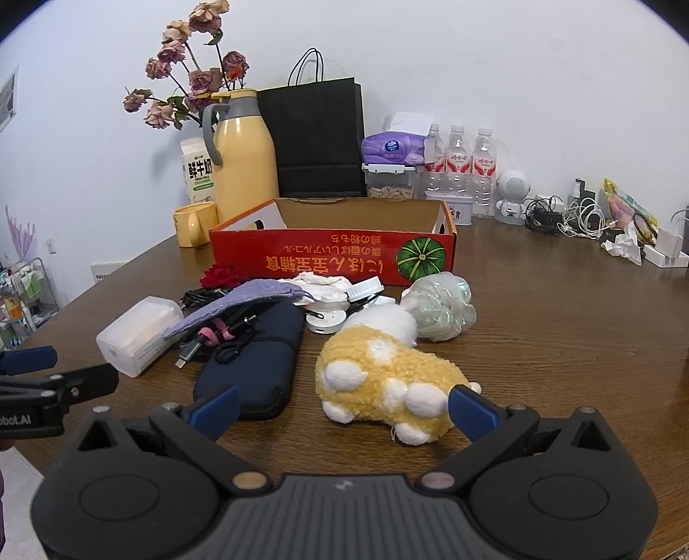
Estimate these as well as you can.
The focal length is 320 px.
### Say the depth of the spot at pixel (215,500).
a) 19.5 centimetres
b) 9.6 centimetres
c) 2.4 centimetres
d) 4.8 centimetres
d

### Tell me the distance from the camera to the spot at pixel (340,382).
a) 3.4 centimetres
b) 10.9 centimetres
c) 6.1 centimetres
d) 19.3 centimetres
d

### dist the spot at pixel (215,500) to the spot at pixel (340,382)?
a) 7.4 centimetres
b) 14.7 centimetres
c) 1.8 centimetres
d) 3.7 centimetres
b

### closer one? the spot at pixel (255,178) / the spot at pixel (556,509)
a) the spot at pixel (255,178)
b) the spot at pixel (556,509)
b

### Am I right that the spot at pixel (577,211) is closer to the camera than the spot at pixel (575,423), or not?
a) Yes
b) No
b

